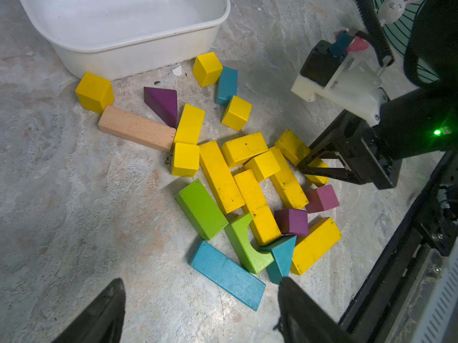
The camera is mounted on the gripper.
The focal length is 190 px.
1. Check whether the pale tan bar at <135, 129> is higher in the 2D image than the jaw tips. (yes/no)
yes
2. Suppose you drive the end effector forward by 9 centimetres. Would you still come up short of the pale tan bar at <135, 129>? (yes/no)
yes
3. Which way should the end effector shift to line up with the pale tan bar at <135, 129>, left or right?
left
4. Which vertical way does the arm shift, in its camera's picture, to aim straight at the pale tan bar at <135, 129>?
up
